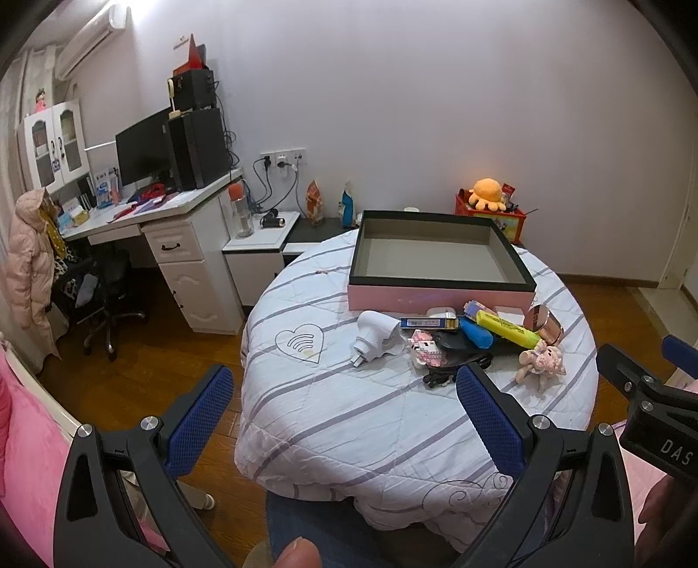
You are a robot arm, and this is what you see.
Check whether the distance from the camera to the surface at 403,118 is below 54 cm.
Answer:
No
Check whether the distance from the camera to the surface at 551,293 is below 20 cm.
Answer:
No
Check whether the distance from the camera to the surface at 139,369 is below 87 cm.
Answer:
No
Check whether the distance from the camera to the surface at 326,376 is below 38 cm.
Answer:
Yes
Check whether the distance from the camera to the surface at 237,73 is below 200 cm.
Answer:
Yes
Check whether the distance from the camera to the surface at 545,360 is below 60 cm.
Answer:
Yes
